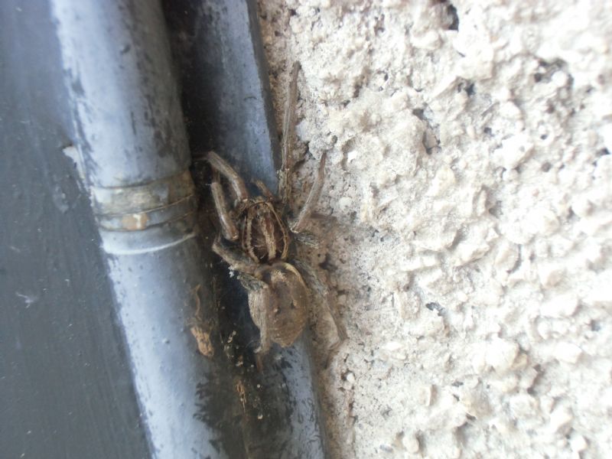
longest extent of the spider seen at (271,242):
0.040 metres
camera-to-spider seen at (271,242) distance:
0.110 metres
